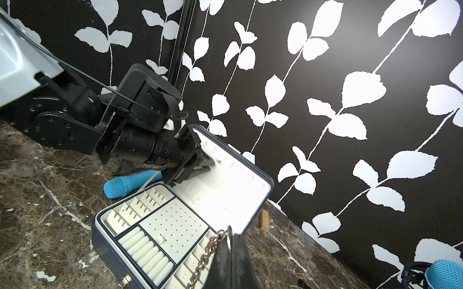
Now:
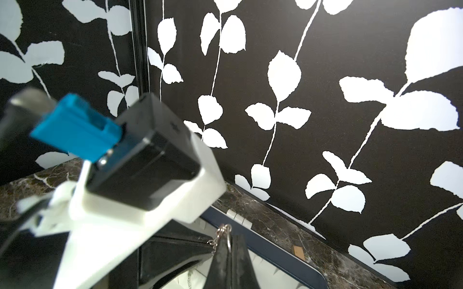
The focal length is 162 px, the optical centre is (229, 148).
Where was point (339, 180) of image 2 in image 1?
[301, 168]
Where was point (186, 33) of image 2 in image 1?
[215, 50]
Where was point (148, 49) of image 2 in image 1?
[184, 53]
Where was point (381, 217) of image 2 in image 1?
[324, 198]
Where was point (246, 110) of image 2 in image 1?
[246, 109]
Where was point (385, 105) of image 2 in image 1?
[330, 119]
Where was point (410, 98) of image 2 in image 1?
[343, 117]
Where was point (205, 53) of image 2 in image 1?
[225, 66]
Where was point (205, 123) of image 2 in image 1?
[214, 115]
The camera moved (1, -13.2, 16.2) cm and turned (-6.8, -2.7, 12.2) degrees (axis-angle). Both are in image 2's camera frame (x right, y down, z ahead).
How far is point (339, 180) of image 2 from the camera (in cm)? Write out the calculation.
In image 1: (301, 168)
Lens distortion: small
Without the rotation = (301, 168) rotated by (6.8, 2.7, -12.2) degrees = (311, 132)
Shift in y = 132 - 180 = -48 px
Pixels from centre = 132 - 148 = -16 px
Depth = (focal length · move down - pixels from centre · move ahead) / shift = (162 · (-13.2) - (-16) · 16.2) / (-48) = (-2138.4 - (-259.2)) / (-48) = -1879.2 / (-48) = 39.1 cm
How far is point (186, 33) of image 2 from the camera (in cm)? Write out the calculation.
In image 1: (215, 50)
Lens distortion: small, but non-square pixels can throw off triangulation
Depth by eye ≈ 47.4 cm
